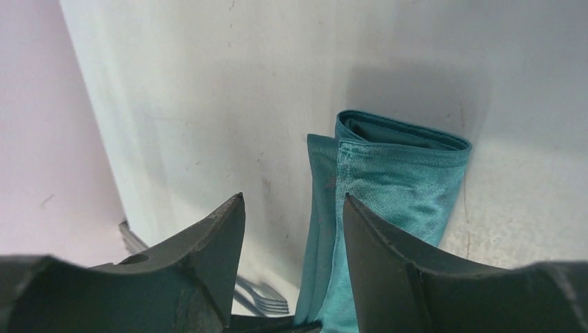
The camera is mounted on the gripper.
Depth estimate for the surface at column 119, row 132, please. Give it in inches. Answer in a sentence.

The surface at column 119, row 132 sits 20.4 in from the camera.

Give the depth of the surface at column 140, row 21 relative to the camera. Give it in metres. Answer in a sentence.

The surface at column 140, row 21 is at a depth of 0.340 m.

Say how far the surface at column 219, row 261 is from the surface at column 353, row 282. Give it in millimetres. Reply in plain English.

Straight-line distance, the surface at column 219, row 261 to the surface at column 353, row 282: 57 mm.

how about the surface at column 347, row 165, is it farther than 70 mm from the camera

Yep.

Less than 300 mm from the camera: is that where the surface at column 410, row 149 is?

Yep.

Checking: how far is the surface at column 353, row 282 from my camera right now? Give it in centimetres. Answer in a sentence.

In this image, the depth of the surface at column 353, row 282 is roughly 12.2 cm.

